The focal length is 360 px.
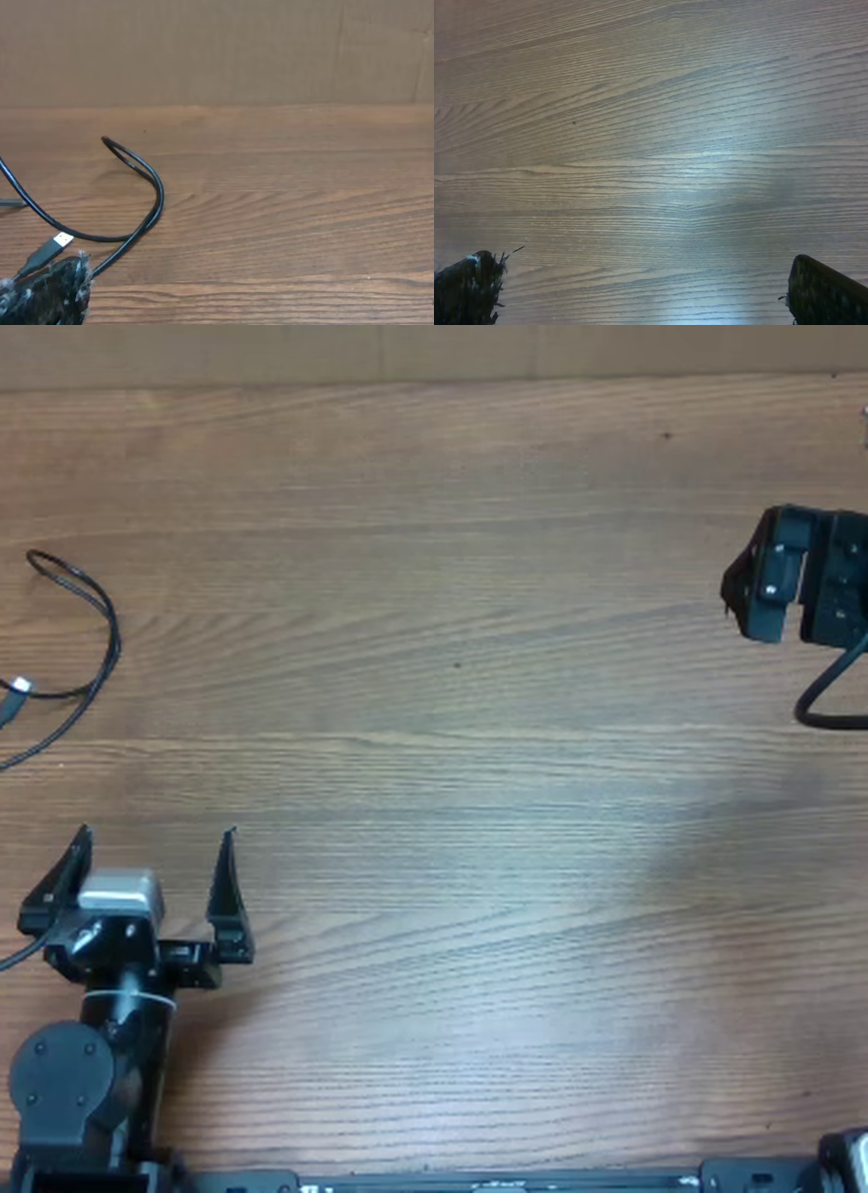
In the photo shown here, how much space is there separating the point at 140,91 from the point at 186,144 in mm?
174

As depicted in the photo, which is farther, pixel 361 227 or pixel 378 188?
pixel 378 188

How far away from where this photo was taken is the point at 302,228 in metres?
0.35

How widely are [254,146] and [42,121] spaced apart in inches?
13.39

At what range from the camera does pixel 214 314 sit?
0.28 metres

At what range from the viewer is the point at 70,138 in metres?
0.54

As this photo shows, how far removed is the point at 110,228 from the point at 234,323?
164 mm

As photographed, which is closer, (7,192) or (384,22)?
(7,192)

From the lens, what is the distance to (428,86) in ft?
1.89

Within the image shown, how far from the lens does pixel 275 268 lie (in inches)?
12.19

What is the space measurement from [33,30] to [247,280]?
51.7cm

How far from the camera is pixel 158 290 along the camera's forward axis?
30.2cm

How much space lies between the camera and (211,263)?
320mm

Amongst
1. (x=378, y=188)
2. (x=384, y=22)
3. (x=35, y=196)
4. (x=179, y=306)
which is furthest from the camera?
(x=384, y=22)

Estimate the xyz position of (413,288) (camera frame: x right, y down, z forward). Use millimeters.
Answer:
(161, 104, 277)

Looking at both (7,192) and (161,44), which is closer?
(7,192)

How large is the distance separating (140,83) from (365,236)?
0.44 meters

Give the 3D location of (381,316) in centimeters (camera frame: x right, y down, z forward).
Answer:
(12.4, 11.8, 25.9)

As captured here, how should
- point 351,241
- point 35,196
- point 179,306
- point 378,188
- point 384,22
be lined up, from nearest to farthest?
1. point 179,306
2. point 351,241
3. point 378,188
4. point 35,196
5. point 384,22

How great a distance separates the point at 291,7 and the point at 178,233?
387 millimetres

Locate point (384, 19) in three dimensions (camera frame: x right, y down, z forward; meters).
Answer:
(0.263, -0.228, 0.530)

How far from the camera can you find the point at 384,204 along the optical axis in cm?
36.7

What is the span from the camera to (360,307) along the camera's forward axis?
0.880 feet
